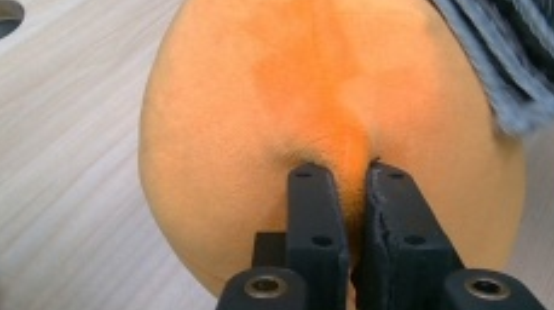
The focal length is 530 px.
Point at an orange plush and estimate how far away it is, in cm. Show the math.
Pixel: (315, 71)
Endpoints: (146, 98), (472, 70)
Apparent span = √((472 - 146)² + (98 - 70)²) = 327 px
Physical span ≈ 8.5 cm
Distance from the camera = focal length × physical span / apparent span = 530 × 8.5 / 327 = 13.8 cm
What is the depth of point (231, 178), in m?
0.129
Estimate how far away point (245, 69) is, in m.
0.129
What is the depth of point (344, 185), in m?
0.117
